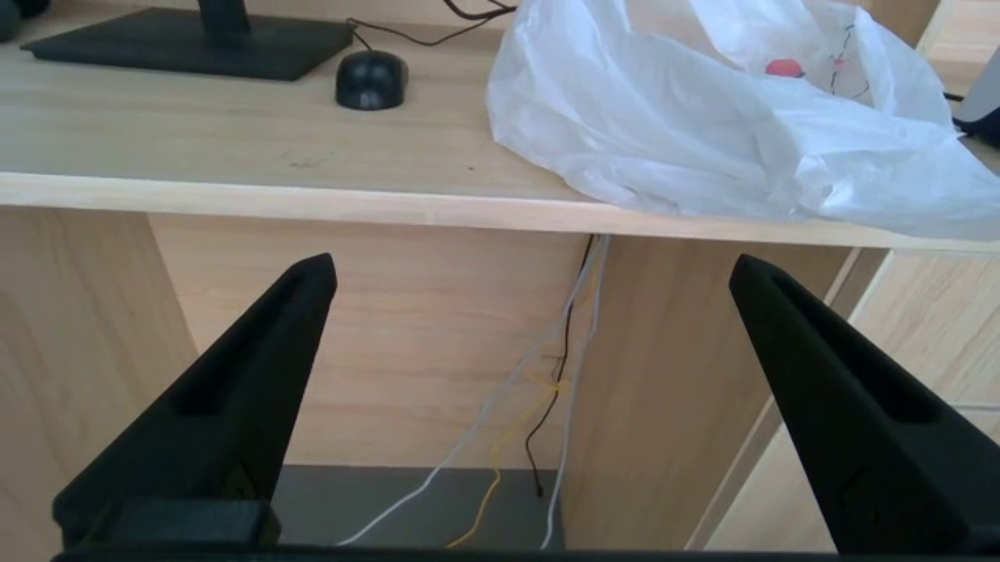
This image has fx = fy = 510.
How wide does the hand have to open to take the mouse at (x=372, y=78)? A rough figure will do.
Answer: around 5 cm
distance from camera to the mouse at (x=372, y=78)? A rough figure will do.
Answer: around 37 cm
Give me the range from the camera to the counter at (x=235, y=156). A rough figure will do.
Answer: around 29 cm
